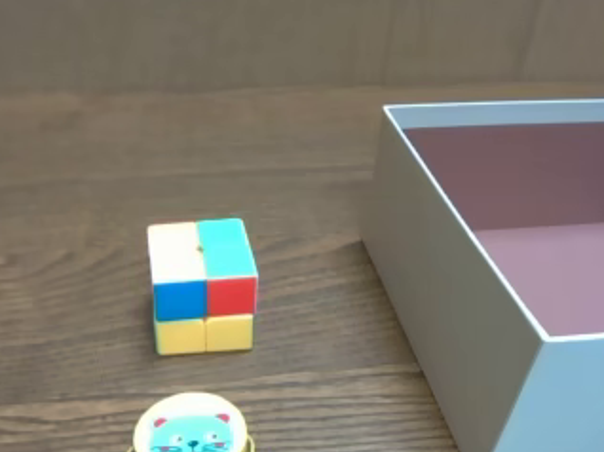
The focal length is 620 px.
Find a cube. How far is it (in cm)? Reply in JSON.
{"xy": [202, 255], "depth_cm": 30.2}
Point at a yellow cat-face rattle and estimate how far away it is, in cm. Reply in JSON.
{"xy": [188, 435], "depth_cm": 27.0}
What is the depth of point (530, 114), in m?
0.358
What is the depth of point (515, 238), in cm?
41.0
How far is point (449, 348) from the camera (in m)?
0.282
